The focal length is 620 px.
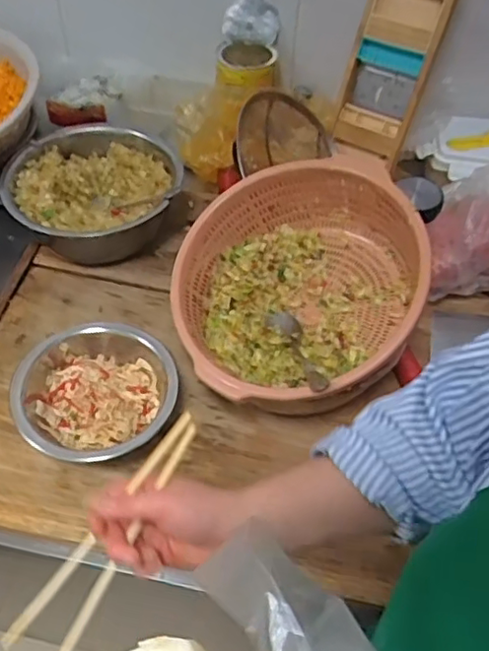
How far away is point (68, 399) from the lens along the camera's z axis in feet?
2.278

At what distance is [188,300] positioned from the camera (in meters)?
0.750

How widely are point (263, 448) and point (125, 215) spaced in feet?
1.284

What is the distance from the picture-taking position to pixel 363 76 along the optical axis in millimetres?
930

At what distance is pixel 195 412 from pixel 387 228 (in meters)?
0.318

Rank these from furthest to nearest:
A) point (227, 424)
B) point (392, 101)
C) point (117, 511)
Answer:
point (392, 101)
point (227, 424)
point (117, 511)

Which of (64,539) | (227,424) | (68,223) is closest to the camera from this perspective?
(64,539)

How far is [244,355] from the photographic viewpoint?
73.2 centimetres

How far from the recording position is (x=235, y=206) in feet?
2.545

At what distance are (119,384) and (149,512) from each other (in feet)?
1.048

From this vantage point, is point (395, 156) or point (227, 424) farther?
point (395, 156)

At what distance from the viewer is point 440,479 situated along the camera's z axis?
0.449 metres

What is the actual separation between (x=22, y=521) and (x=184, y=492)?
29.4 centimetres

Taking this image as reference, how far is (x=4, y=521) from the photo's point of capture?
641 millimetres

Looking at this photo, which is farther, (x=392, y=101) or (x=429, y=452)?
(x=392, y=101)

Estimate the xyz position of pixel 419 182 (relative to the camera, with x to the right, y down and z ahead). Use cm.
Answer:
(20.0, -16.4, 73.0)

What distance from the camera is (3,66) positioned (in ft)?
3.199

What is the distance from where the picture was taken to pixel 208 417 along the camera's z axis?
74.1 centimetres

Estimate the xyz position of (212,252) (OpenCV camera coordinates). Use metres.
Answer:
(-0.044, -0.097, 0.827)

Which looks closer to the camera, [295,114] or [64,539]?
[64,539]

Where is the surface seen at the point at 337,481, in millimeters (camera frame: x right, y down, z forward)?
(68, 115, 454)

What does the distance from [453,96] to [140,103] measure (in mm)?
494

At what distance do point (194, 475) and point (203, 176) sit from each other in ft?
1.720
